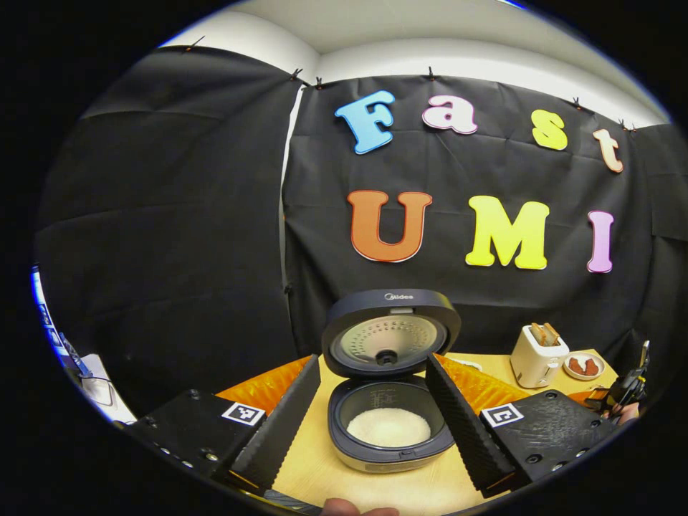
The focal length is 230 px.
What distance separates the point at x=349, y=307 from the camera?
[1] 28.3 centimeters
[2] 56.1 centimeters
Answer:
1
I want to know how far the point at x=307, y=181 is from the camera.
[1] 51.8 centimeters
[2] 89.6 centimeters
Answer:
2
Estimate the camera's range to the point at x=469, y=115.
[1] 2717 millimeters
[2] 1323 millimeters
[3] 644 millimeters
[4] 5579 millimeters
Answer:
3
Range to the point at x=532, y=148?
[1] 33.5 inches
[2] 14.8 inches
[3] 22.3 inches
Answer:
3
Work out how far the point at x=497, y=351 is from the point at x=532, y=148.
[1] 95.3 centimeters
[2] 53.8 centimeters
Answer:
1
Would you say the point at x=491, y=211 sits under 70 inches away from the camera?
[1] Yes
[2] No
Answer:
1
